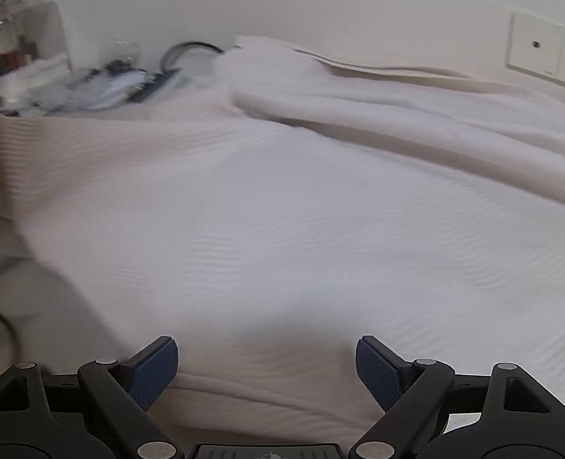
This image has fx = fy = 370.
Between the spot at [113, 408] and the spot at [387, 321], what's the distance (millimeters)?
153
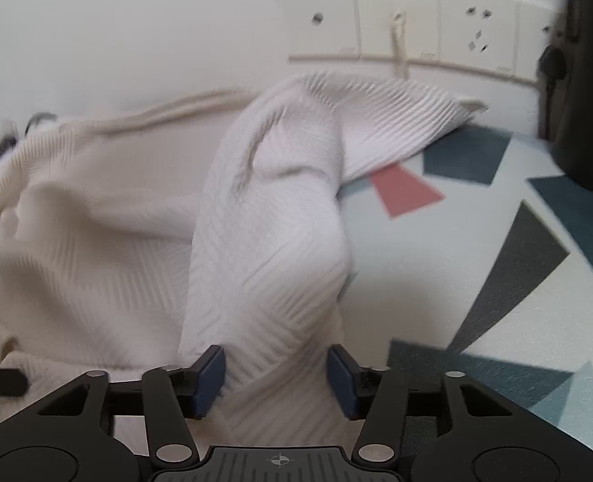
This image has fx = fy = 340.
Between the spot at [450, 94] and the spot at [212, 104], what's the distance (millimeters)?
269
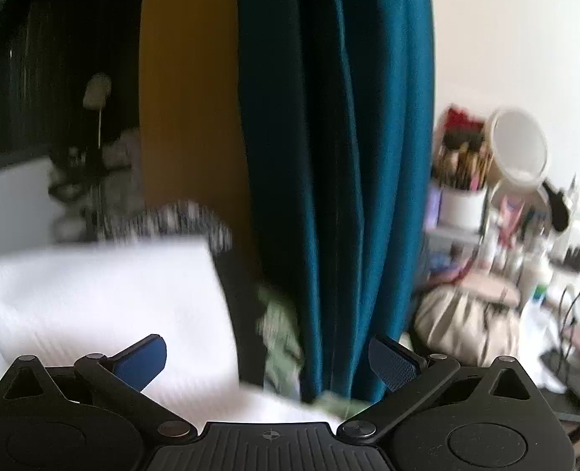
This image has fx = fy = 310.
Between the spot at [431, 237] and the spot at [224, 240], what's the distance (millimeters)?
571
